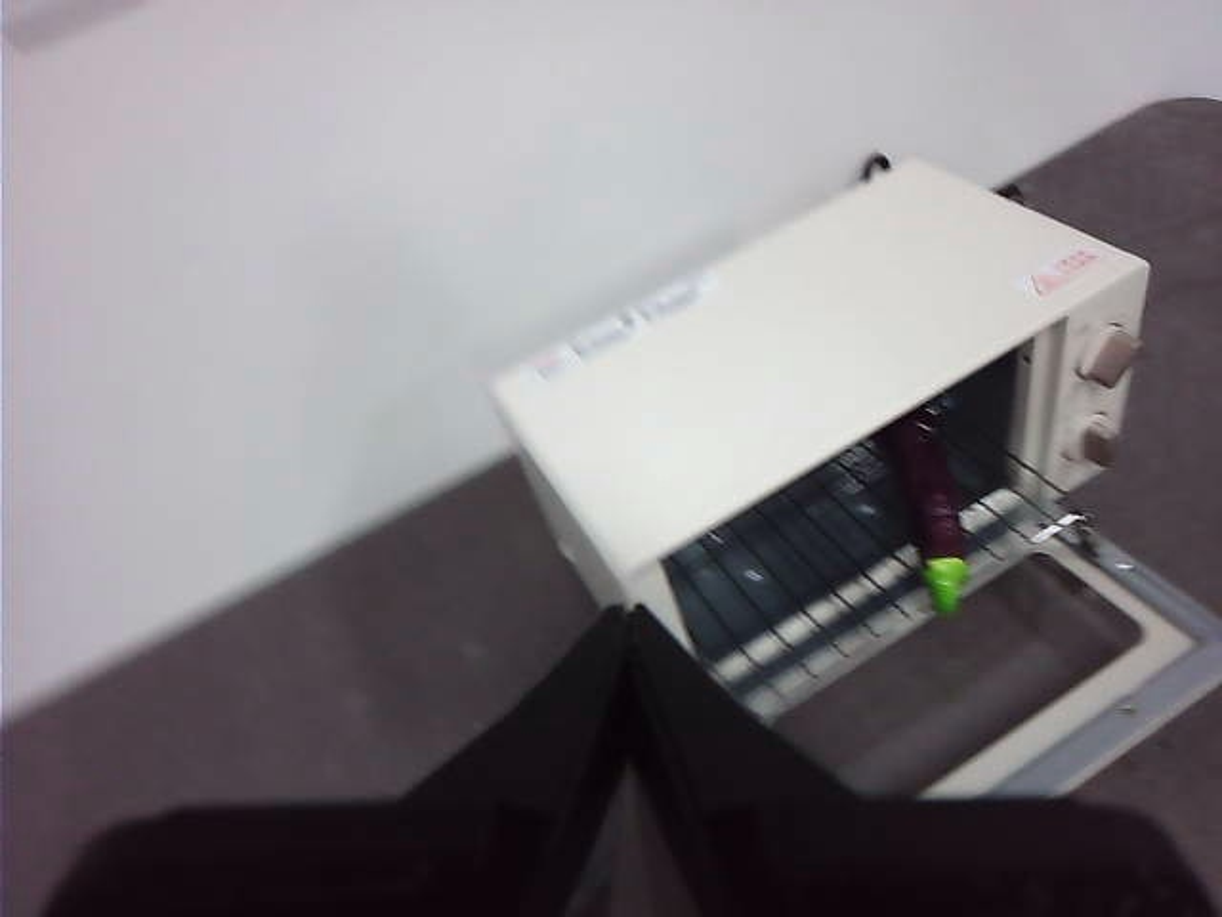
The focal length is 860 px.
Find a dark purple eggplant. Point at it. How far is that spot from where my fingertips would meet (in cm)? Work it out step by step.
Where the fingertips would meet: at (632, 668), depth ≈ 12.3 cm
Dark purple eggplant: at (927, 486), depth ≈ 55.0 cm
Forward = object depth - fingertip depth = 55.0 - 12.3 = 42.7 cm
Right of the fingertips ≈ 18.9 cm
Down from the fingertips ≈ -1.3 cm
Total distance = √(forward² + right² + down²) = √(42.7² + 18.9² + (-1.3)²) = 46.7 cm
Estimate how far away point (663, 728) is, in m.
0.09
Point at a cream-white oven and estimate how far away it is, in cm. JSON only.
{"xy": [802, 354], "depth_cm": 52.8}
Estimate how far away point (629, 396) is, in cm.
54.3
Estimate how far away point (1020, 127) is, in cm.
91.6
